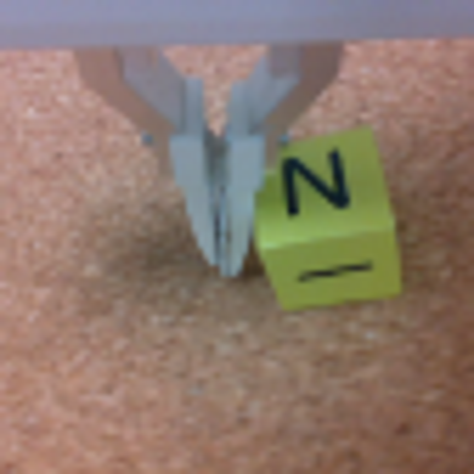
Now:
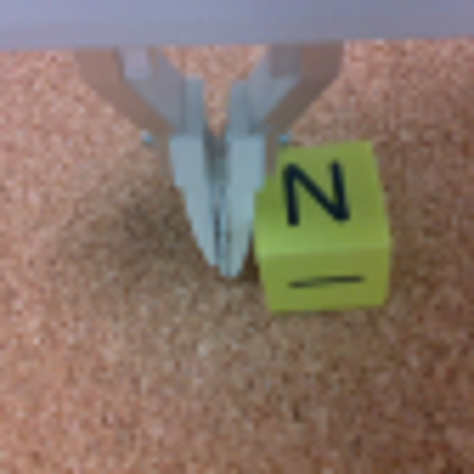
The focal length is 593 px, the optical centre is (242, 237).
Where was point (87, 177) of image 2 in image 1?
[458, 110]
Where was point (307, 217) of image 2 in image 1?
moved
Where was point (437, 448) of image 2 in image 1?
out of view
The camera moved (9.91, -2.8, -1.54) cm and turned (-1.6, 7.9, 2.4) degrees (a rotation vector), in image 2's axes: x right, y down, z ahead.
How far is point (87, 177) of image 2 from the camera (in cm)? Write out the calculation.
Same point in image 1: (458, 110)
Lens distortion: small
Without the rotation = (458, 110) rotated by (1.6, -7.9, -2.4) degrees = (365, 91)
Parallax in x = 365 - 87 = 278 px
Pixels from centre = 365 - 242 = 123 px
Depth = (focal length * move right - pixels from centre * move ahead) / parallax = (593 * 9.91 - 123 * (-1.54)) / 278 = (5876.63 - (-189.42)) / 278 = 6066.05 / 278 = 21.8 cm
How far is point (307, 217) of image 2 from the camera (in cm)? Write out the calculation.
Same point in image 1: it moved, so can't triangulate
Estimated depth ≈ 15.5 cm
